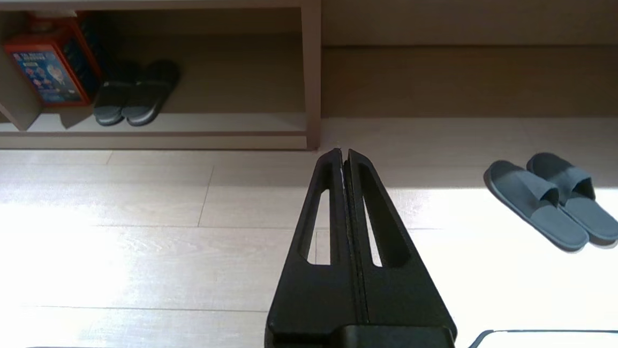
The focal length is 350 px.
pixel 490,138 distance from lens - 99.4 cm
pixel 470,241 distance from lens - 80.0 cm
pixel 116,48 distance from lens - 119.9 cm
